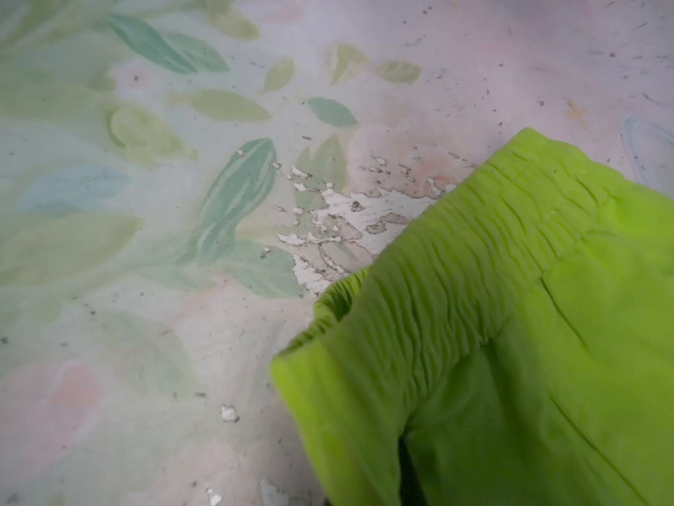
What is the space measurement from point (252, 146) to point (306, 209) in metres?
0.039

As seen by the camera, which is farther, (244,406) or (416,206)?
(416,206)

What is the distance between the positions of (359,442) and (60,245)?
0.131 m

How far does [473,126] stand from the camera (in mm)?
170

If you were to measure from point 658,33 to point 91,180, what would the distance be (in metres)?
0.435

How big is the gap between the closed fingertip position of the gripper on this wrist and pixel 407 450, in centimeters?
4.4

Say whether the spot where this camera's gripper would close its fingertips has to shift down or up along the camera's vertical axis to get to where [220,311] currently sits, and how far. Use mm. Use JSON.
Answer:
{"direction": "up", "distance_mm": 31}

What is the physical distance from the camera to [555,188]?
0.510ft

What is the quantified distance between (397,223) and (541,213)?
8.6 cm

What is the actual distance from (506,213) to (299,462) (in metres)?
0.150

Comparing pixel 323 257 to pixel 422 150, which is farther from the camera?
pixel 422 150

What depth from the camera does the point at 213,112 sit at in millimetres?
147

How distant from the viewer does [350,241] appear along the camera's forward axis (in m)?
0.139

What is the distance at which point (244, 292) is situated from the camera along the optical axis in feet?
0.417

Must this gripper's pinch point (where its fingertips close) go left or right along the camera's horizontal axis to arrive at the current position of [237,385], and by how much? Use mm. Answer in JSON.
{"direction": "left", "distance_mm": 49}

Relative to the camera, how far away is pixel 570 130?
183mm

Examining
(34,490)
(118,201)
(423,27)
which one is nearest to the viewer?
(34,490)

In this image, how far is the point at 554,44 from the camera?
0.668 ft

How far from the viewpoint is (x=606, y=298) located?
145 millimetres

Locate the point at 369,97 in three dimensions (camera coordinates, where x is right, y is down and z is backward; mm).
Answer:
(20, -82, -164)

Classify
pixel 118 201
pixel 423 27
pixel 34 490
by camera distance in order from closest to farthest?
pixel 34 490 < pixel 118 201 < pixel 423 27

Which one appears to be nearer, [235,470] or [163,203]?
[235,470]

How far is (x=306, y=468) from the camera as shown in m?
0.112

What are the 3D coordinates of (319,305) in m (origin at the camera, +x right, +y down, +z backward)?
(-0.007, 0.022, -0.127)

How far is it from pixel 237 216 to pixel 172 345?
5.5cm

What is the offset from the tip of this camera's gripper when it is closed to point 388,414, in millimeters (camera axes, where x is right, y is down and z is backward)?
(8, -1, -5)

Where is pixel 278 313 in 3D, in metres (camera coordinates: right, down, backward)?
(-0.024, 0.025, -0.126)
